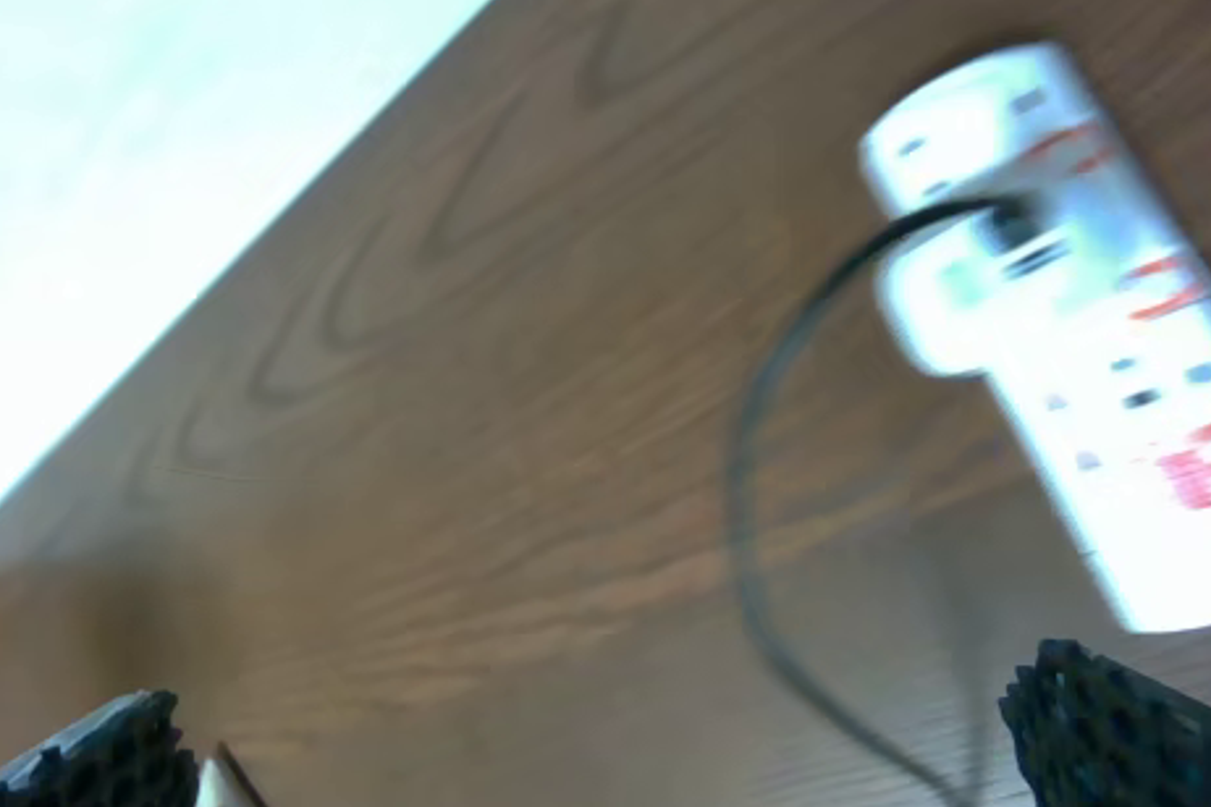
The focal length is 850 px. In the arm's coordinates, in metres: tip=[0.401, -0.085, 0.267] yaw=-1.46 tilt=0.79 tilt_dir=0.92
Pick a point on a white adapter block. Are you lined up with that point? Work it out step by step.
White adapter block: pixel (1199, 496)
Going straight down, the gripper lands at: (1011, 576)
Gap right in the picture ≈ 0.059 m
Gap up in the picture ≈ 0.030 m
Picture right, in the arm's axes = (cos(yaw), sin(yaw)) = (cos(-1.46), sin(-1.46)) = (0.111, -0.994)
Picture up, in the arm's axes = (-sin(yaw), cos(yaw)) = (0.994, 0.111)
Move = gap right · picture right + gap up · picture up = 0.059 · (0.111, -0.994) + 0.030 · (0.994, 0.111) = (0.036, -0.055) m
New position = tip + move = (0.401, -0.085) + (0.036, -0.055) = (0.437, -0.140) m
Distance to move = √(0.036² + (-0.055)²) = 0.066 m
Lined up (within 0.02 m)? 0.066 ≥ 0.02, so no
